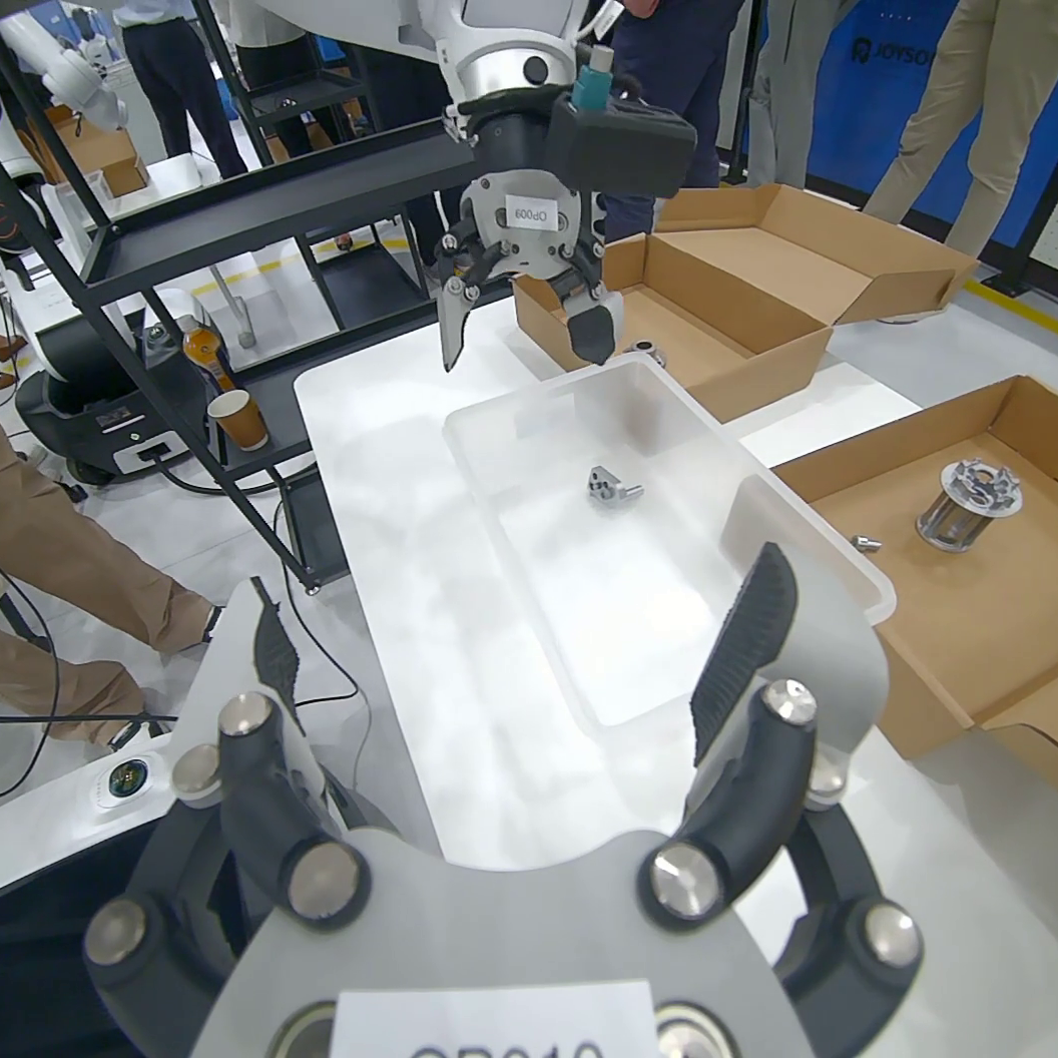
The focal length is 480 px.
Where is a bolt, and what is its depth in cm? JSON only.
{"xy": [788, 699], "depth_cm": 7.4}
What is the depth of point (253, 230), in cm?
65.6
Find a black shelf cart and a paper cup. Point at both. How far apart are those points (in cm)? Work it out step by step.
Black shelf cart: pixel (339, 188), depth ≈ 71.8 cm
Paper cup: pixel (236, 413), depth ≈ 86.4 cm
Gap across the image ≈ 39.9 cm
Depth gap = 86.4 - 71.8 = 14.6 cm
Distance = √(gap across the image² + depth gap²) = √(39.9² + 14.6²) = 42.5 cm
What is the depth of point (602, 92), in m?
0.204
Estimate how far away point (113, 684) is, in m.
0.953
